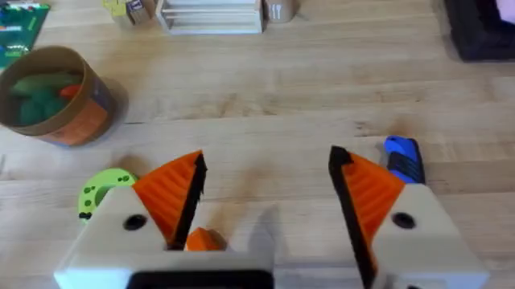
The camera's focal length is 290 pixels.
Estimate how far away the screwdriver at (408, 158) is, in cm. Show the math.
Actual size ≈ 4.3 cm
Edge pixels: (387, 162), (421, 157)
Apparent size = √((421 − 387)² + (162 − 157)²) = 34 px
Depth = focal length × actual size ÷ apparent size = 290 × 4.3 ÷ 34 = 36.7 cm
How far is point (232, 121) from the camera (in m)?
0.460
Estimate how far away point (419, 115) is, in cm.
44.4
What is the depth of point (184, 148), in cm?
45.0
